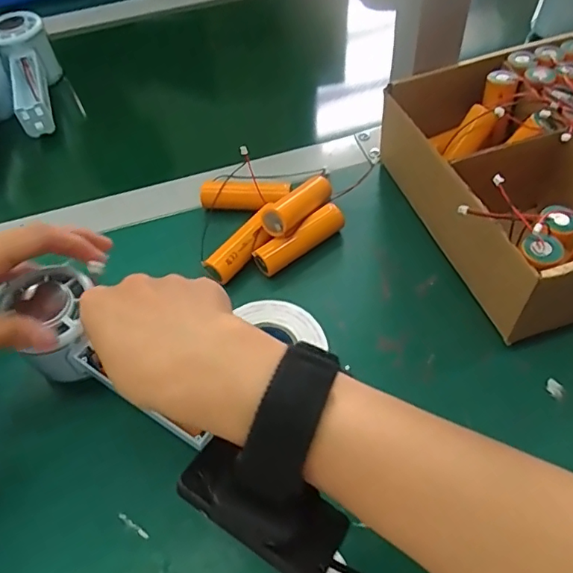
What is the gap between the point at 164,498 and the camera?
29.2 cm

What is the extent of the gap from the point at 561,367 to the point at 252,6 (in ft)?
1.878

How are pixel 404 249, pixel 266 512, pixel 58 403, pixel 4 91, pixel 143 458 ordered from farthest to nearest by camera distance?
pixel 4 91
pixel 404 249
pixel 58 403
pixel 143 458
pixel 266 512

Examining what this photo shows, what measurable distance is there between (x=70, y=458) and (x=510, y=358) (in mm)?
283

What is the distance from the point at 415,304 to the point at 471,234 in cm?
7.1

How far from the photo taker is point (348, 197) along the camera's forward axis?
1.336 ft

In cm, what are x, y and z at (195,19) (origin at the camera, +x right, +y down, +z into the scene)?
(-11.7, -34.7, 66.7)

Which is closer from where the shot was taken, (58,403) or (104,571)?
(104,571)

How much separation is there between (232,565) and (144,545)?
51 millimetres

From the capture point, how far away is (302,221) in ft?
1.245

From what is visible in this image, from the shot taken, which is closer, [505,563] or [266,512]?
[505,563]

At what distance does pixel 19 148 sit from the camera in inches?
21.03

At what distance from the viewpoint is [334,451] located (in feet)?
0.591

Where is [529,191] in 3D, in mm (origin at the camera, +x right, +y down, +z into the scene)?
(166, -65, 352)

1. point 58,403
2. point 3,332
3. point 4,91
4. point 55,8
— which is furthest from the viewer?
point 55,8

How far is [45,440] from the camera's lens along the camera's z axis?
32.7 cm

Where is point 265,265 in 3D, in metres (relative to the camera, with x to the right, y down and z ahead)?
(-0.015, -0.015, 0.371)

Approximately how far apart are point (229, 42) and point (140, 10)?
11.9 centimetres

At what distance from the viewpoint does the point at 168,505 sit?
0.949 ft

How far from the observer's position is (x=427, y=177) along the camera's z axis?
353 millimetres

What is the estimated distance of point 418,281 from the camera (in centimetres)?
36.7

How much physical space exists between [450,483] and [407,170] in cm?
26.1

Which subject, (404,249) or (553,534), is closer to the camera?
(553,534)
